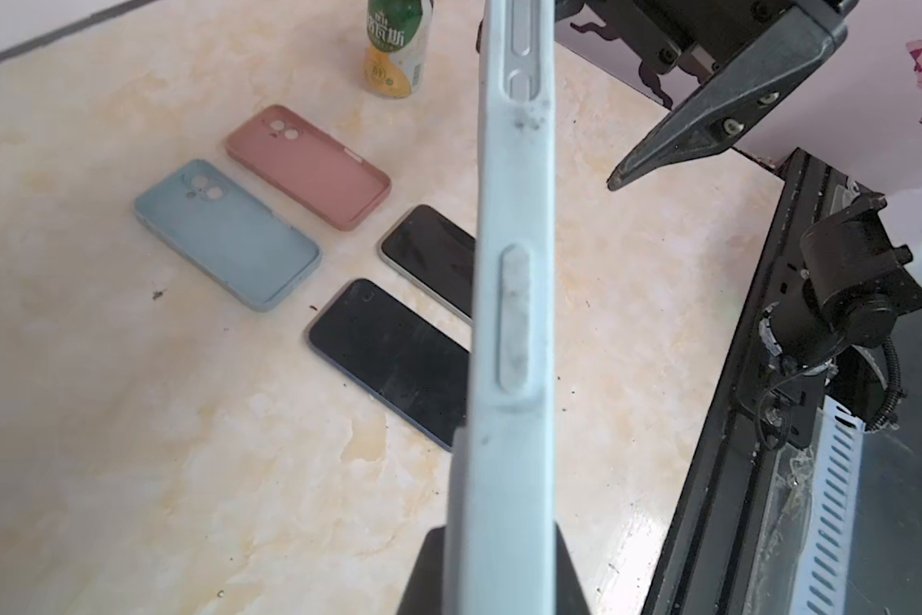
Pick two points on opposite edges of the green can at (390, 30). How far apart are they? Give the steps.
Actual size ≈ 6.2 cm
Edge pixels: (367, 29), (429, 33)
Size in the image = √((429 - 367)² + (33 - 29)²) = 62 px
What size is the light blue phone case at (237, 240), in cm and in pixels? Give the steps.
Actual size ≈ 15.1 cm
Edge pixels: (161, 182), (296, 285)
Size in the image = √((296 - 161)² + (285 - 182)²) = 170 px
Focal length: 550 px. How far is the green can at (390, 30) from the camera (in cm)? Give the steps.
Depth = focal length × actual size / size in the image = 550 × 6.2 / 62 = 55.0 cm
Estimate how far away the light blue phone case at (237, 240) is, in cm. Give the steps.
Depth = focal length × actual size / size in the image = 550 × 15.1 / 170 = 48.9 cm
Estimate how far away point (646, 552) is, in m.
0.394
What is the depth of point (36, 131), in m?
0.481
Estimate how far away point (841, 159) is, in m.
0.725
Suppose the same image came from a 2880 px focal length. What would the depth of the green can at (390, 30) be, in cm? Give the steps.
Depth = focal length × actual size / size in the image = 2880 × 6.2 / 62 = 288.0 cm
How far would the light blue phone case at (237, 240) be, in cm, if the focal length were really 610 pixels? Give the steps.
Depth = focal length × actual size / size in the image = 610 × 15.1 / 170 = 54.2 cm
